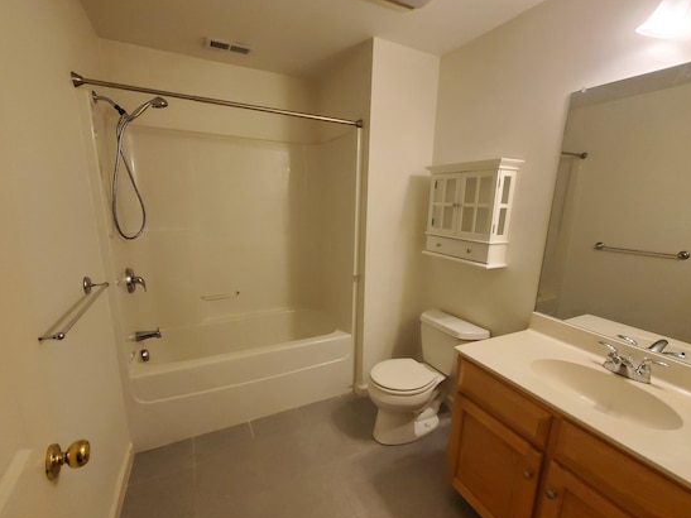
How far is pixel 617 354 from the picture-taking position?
121 centimetres

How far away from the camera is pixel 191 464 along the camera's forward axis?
5.36ft

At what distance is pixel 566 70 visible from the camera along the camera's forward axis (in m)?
1.45

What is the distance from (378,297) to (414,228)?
542 millimetres

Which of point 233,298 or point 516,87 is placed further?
point 233,298

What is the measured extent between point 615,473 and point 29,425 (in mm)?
1341

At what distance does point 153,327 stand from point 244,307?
671 millimetres

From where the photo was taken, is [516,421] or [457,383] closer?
[516,421]

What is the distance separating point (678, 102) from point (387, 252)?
1.42 metres

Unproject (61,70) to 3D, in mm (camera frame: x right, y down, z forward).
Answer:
(-1072, -708, 1217)

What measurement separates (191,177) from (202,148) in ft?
0.74

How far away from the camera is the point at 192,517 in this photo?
1.36 meters

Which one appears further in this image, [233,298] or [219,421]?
[233,298]

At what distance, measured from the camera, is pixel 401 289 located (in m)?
2.27

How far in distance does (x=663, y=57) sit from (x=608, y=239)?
0.66 metres

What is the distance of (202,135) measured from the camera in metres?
2.32

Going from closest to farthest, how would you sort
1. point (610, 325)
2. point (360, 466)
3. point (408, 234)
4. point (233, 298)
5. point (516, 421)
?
point (516, 421) → point (610, 325) → point (360, 466) → point (408, 234) → point (233, 298)

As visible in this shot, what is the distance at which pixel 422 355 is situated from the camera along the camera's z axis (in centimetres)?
218

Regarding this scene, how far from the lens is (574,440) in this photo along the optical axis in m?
0.96

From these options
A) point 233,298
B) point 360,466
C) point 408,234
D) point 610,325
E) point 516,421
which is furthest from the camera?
point 233,298

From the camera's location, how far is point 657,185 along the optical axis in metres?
1.19

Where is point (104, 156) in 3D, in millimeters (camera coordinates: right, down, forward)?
(-1364, -576, 1808)

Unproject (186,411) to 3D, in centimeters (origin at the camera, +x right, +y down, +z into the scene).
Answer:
(-91, 88, 178)
